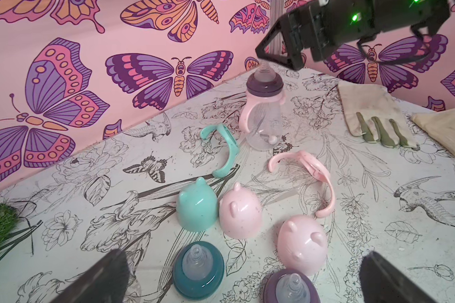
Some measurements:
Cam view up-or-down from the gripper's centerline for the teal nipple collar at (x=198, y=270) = down
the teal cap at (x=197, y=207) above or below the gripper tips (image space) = above
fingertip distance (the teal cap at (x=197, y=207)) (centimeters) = 27.3
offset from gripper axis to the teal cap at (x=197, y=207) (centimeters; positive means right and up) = -7.0, -16.8
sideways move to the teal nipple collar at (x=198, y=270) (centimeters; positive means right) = -5.7
